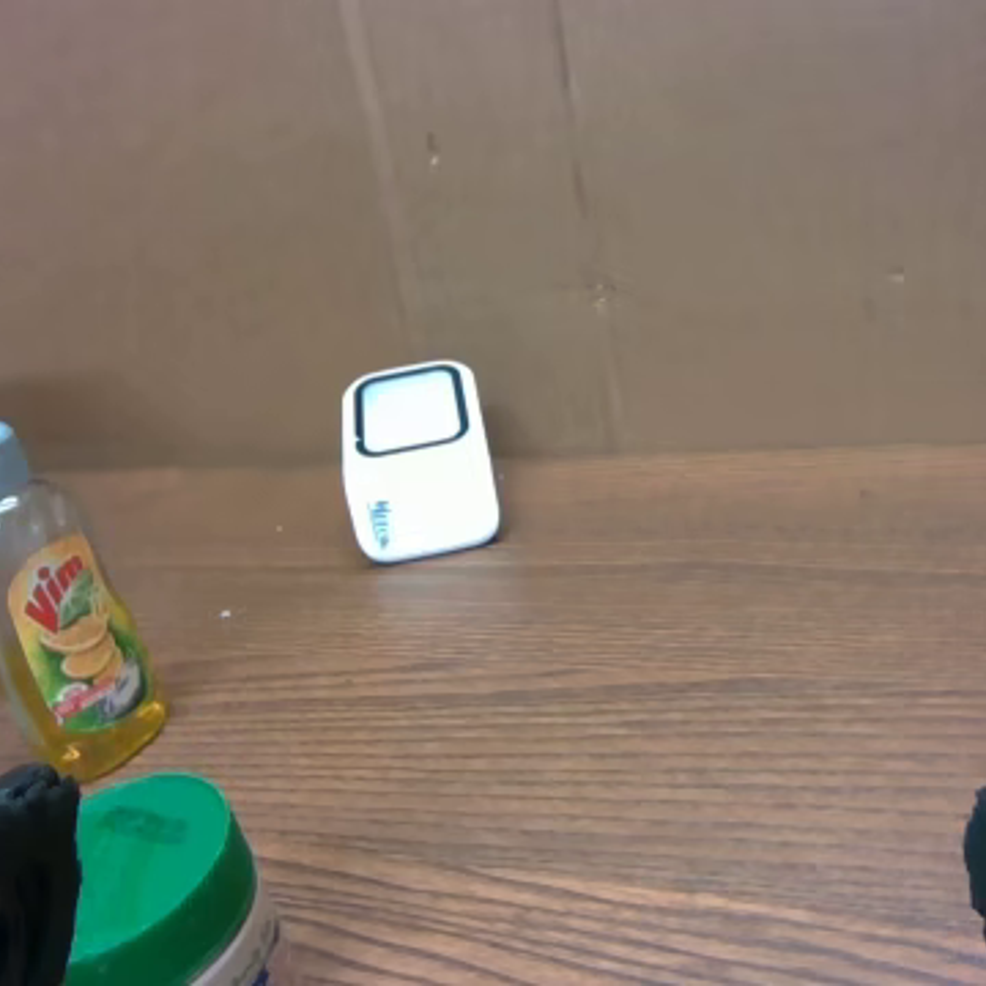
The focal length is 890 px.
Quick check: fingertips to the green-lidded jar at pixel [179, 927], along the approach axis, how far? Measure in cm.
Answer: 8.6 centimeters.
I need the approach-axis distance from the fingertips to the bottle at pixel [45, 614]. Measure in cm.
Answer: 24.8 centimeters.
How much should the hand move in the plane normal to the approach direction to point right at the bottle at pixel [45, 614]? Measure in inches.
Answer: Left 8.5 inches, then down 5.3 inches.
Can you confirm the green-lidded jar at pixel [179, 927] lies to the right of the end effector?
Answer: No.
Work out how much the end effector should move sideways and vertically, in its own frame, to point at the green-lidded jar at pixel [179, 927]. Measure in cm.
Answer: Left 9.4 centimeters, then down 12.5 centimeters.
